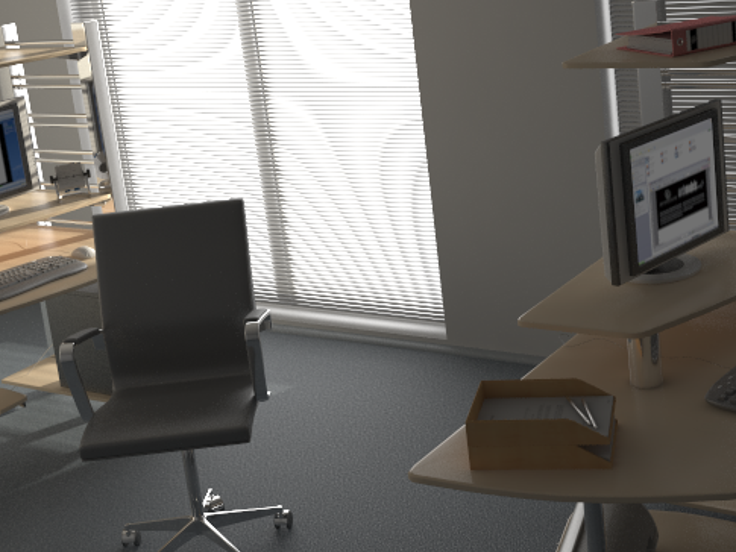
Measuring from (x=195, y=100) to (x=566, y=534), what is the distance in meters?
3.43

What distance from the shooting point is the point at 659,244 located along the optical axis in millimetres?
3479

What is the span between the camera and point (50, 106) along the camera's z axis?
6619 millimetres

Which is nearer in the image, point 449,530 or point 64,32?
point 449,530

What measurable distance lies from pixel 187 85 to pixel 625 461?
374 centimetres

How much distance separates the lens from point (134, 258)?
4291mm

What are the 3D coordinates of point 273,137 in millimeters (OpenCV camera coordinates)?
(-429, -633, 6116)

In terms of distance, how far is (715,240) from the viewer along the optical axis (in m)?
3.80

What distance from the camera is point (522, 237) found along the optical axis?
531cm

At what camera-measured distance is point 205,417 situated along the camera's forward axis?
12.9 ft

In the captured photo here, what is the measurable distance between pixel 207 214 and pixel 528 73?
1480 mm

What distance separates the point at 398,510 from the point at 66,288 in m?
1.37

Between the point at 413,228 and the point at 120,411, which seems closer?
the point at 120,411

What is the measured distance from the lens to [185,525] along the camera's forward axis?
425 centimetres

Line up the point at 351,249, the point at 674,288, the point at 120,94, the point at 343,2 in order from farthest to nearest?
the point at 120,94
the point at 351,249
the point at 343,2
the point at 674,288

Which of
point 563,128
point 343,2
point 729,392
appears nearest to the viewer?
point 729,392

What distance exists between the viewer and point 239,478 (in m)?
4.79

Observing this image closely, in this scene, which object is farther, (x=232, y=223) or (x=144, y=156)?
(x=144, y=156)

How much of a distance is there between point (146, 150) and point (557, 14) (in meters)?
2.37

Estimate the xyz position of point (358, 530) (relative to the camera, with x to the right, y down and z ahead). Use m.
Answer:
(-0.03, 0.80, 4.33)

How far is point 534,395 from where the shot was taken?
313 centimetres

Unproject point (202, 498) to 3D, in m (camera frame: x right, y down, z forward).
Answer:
(-0.56, 0.75, 4.68)

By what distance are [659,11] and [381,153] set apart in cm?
215
